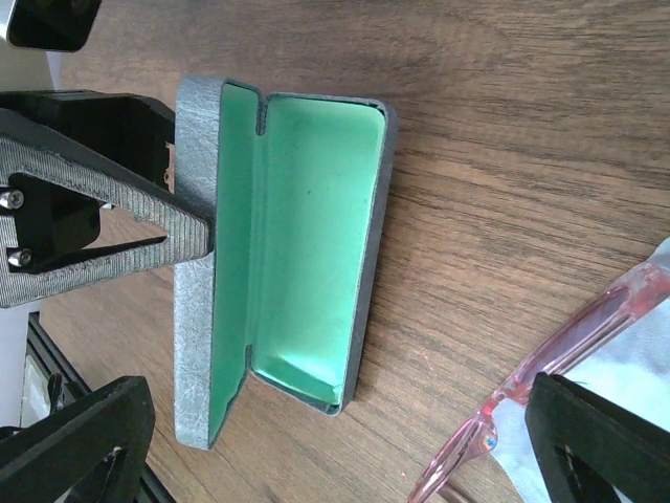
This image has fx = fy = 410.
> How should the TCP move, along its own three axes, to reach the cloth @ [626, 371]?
105 mm right, then 30 mm down, then 45 mm forward
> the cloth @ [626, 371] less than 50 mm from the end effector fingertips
no
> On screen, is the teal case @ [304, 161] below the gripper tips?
no
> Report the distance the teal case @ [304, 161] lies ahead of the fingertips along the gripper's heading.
130 mm
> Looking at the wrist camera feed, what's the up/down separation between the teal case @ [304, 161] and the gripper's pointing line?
26 mm up
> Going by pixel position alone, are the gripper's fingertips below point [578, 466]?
no
